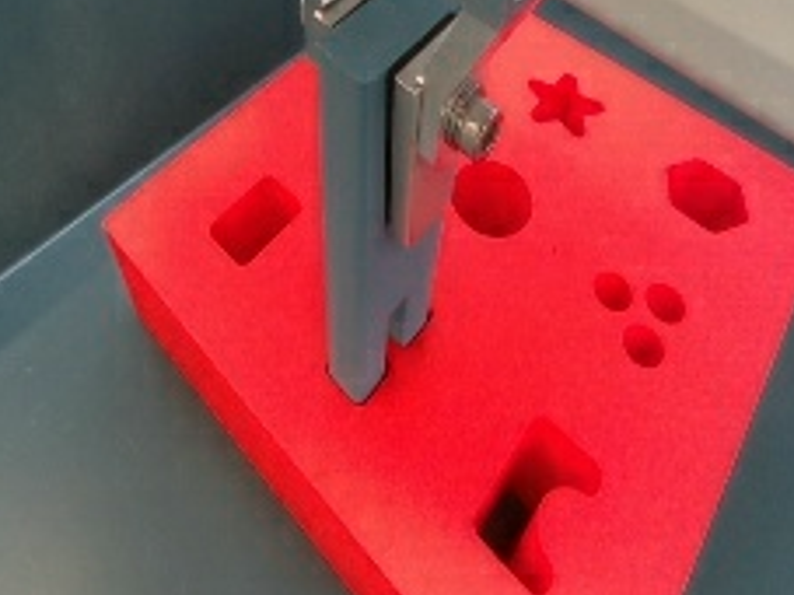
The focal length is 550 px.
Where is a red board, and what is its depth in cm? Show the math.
Location: (680, 281)
Opposite edges: (302, 521), (765, 159)
Apparent size = √((765 − 302)² + (521 − 159)²) = 588 px
Real size ≈ 24.1 cm
Depth = focal length × real size ÷ apparent size = 550 × 24.1 ÷ 588 = 22.5 cm
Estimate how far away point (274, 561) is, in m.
0.215
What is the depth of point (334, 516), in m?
0.178
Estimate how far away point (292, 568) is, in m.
0.214
